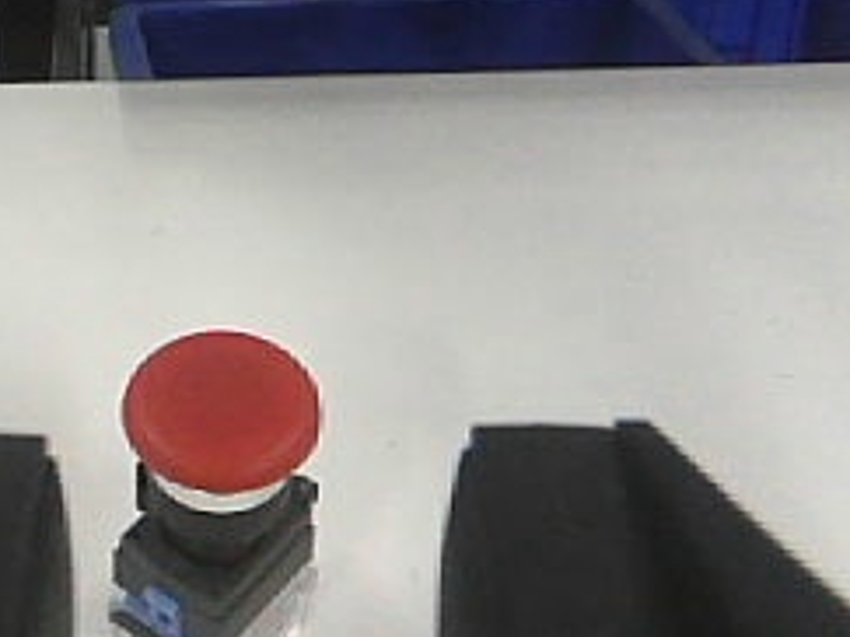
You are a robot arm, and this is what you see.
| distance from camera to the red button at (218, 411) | 0.326 m |
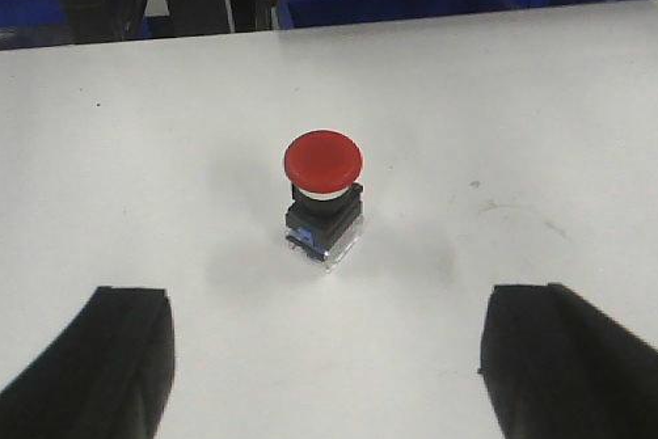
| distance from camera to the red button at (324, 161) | 0.309 m |
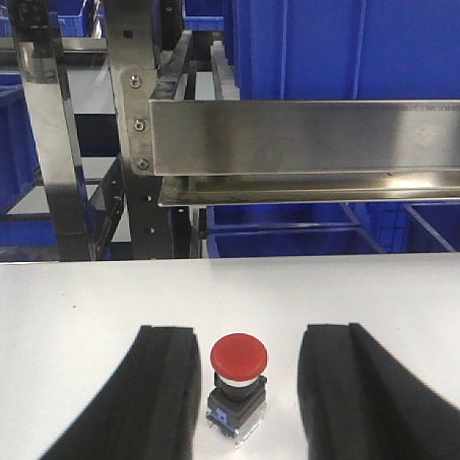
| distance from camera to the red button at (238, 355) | 0.329 m |
